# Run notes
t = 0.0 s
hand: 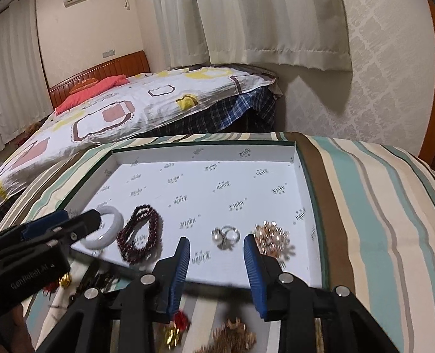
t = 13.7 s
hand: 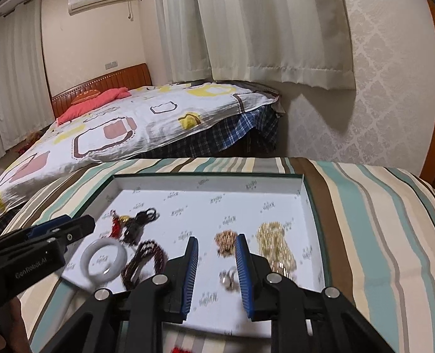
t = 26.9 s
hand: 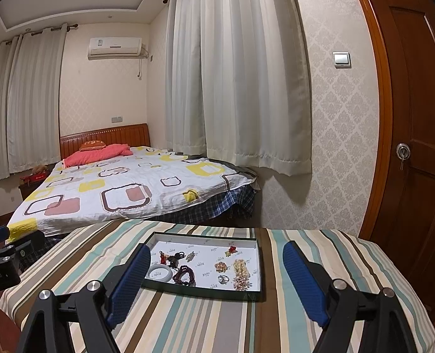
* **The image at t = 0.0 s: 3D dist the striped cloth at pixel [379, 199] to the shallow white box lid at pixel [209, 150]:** 27 cm.
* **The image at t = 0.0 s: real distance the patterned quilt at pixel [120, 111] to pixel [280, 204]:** 70 cm.
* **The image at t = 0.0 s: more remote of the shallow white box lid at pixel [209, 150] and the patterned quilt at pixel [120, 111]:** The patterned quilt.
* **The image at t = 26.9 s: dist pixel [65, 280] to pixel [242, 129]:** 111 cm.
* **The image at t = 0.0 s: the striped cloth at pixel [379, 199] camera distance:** 20 cm.
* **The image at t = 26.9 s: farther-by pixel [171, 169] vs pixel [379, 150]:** 71 cm.
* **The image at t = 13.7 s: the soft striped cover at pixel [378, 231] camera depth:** 19 cm.
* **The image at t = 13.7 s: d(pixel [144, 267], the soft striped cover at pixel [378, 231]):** 31 cm.
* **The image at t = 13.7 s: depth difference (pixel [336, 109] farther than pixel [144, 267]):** 45 cm.
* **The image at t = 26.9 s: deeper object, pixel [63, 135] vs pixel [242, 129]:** Pixel [63, 135].
